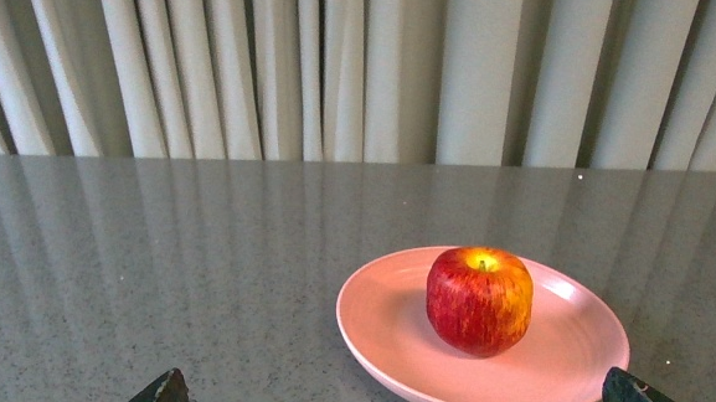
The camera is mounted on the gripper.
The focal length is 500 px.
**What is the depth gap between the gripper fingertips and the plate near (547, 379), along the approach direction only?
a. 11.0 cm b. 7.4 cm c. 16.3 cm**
c.

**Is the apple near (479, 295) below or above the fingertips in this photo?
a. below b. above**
b.

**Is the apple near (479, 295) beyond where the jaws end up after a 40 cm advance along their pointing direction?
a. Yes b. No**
b.

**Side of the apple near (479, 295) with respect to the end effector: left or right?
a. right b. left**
a.

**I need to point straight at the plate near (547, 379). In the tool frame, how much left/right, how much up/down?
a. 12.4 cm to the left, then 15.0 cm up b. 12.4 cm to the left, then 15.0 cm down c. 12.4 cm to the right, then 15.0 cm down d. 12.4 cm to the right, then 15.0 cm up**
c.

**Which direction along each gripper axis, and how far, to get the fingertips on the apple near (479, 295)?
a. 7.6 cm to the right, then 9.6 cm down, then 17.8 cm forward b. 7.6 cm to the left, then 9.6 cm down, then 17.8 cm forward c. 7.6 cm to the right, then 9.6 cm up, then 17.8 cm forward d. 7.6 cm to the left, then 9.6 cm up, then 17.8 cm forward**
a.

